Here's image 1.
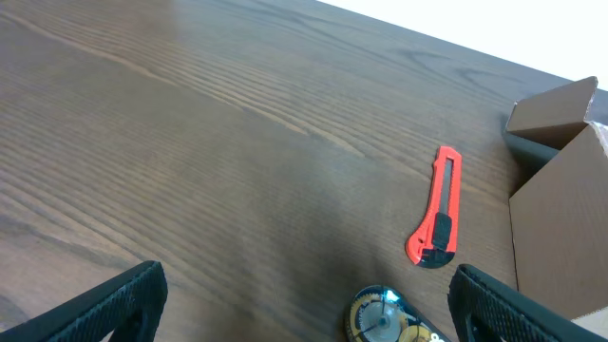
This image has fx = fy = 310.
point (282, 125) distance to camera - 14.7 inches
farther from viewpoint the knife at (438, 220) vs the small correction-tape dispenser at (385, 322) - the knife
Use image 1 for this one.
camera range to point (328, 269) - 9.8 inches
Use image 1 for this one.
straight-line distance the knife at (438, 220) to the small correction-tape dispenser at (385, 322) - 4.7 inches
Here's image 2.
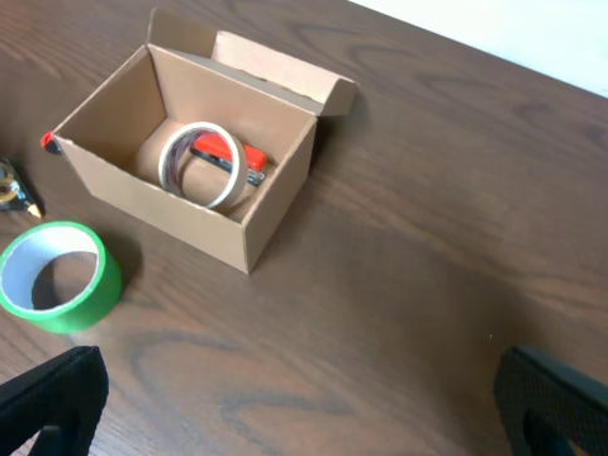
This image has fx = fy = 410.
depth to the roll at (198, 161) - 18.0 inches
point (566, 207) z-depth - 18.7 inches
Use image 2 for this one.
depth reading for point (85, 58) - 20.6 inches
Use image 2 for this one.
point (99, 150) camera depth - 15.8 inches
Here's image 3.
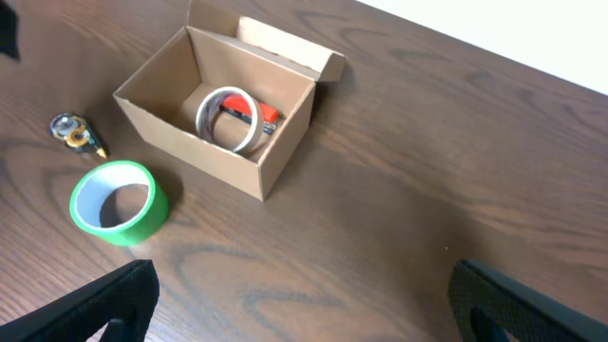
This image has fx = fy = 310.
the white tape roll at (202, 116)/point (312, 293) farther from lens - the white tape roll at (202, 116)
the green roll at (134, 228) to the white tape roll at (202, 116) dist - 6.6 inches
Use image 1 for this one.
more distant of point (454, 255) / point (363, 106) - point (363, 106)
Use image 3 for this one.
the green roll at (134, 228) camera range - 13.2 inches
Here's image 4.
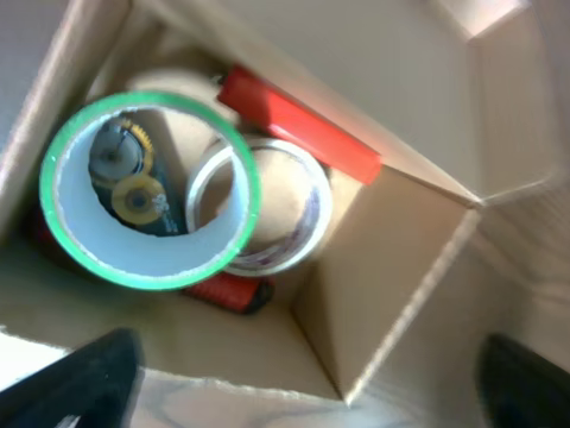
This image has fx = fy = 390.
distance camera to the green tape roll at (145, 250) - 7.9 inches
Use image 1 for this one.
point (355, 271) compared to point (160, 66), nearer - point (355, 271)
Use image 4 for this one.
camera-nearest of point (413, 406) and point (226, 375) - point (226, 375)
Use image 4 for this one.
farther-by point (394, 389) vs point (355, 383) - 7.9 inches
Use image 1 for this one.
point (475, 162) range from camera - 14.6 inches
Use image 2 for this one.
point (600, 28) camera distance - 20.2 inches
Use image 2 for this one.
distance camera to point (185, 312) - 15.0 inches
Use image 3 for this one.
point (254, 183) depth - 13.9 inches
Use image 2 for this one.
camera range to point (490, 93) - 21.8 inches
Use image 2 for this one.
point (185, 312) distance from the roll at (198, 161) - 6.8 inches
